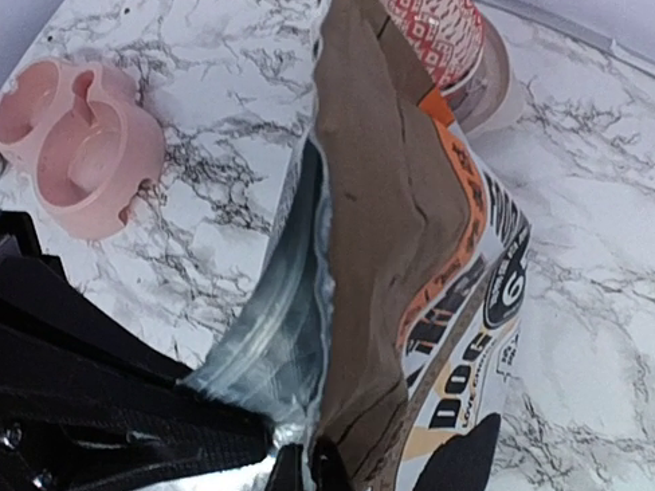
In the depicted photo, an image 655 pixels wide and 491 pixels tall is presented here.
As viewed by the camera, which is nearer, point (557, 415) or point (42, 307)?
point (42, 307)

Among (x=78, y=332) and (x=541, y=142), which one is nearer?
(x=78, y=332)

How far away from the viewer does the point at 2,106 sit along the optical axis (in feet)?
1.620

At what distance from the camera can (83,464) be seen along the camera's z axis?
11.0 centimetres

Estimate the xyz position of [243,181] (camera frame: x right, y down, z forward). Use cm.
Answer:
(-7.9, -6.0, 43.1)

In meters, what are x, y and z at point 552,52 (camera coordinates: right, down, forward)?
(0.226, -0.188, 0.397)

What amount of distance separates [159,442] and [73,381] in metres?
0.031

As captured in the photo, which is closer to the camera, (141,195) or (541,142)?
(541,142)

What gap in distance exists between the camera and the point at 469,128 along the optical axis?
1.222ft

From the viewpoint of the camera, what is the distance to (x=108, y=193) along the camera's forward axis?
1.353ft

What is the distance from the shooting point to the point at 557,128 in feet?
1.241

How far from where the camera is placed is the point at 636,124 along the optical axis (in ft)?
1.185

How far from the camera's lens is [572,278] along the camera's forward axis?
1.134 feet

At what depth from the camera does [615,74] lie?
377 mm

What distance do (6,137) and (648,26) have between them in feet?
2.484

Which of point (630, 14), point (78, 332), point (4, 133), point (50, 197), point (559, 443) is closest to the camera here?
point (78, 332)

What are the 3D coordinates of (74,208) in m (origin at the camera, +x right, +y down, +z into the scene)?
(-0.249, -0.035, 0.409)

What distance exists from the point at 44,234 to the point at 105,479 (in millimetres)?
466

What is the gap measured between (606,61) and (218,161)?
0.407 metres

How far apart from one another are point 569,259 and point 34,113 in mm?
660

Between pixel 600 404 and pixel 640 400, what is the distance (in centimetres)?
3.8

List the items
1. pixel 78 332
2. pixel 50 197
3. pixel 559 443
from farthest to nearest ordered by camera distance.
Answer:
pixel 50 197 → pixel 559 443 → pixel 78 332

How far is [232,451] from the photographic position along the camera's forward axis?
101 millimetres
